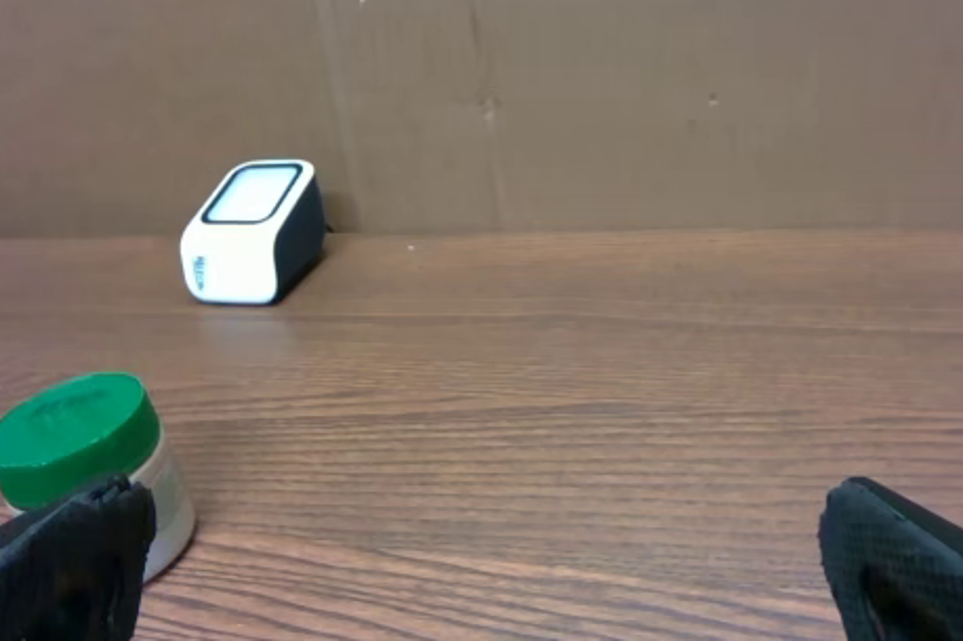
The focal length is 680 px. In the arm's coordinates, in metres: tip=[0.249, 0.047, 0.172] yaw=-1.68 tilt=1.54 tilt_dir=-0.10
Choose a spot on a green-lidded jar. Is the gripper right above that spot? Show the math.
Green-lidded jar: at (78, 433)
Where the gripper would land: below the image
Error right in the image ≈ -0.196 m
Error up in the image ≈ 0.159 m
Image right, in the arm's axes = (cos(yaw), sin(yaw)) = (cos(-1.68), sin(-1.68)) = (-0.109, -0.994)
Image up, in the arm's axes = (-sin(yaw), cos(yaw)) = (0.994, -0.109)
Move = error right × image right + error up × image up = -0.196 × (-0.109, -0.994) + 0.159 × (0.994, -0.109) = (0.179, 0.177) m
Target = tip + move = (0.249, 0.047) + (0.179, 0.177) = (0.428, 0.224) m
Length of the move = √(0.179² + 0.177²) = 0.252 m
Lined up (within 0.02 m)? 0.252 ≥ 0.02, so no
